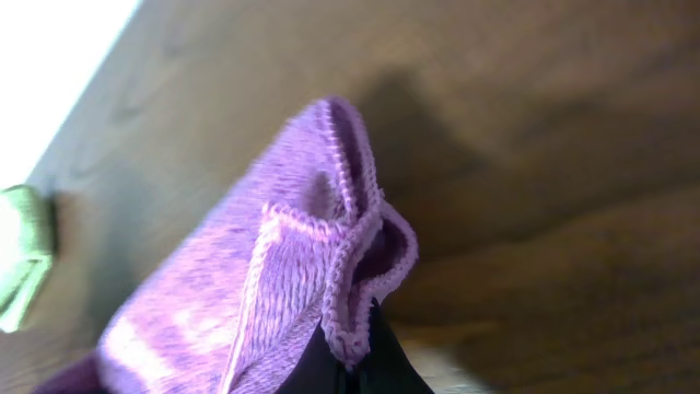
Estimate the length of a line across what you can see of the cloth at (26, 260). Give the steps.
Actual span ≈ 14.1 cm
Opposite edges: (26, 186), (26, 313)
Span in pixels = 313 - 186 = 127 px
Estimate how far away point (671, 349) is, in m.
0.079
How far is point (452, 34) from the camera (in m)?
0.124
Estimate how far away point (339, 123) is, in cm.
13.3
